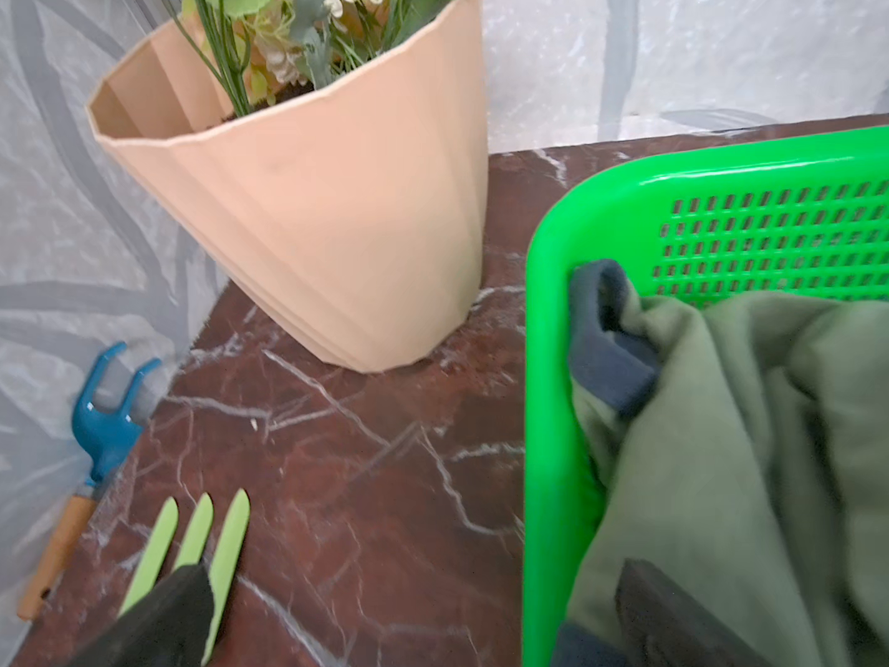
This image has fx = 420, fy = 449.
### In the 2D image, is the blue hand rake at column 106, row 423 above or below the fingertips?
above

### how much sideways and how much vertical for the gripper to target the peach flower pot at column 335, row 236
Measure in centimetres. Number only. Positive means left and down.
[3.4, -4.6]

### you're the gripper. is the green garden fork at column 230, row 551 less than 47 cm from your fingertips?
yes

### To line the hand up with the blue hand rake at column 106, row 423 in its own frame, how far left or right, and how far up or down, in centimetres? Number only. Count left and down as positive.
[25.8, 12.3]

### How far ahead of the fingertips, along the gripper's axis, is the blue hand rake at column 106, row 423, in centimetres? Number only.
22.6

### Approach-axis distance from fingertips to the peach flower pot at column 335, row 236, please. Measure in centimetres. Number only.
12.3

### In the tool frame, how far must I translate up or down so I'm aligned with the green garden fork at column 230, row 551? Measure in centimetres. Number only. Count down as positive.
12.6

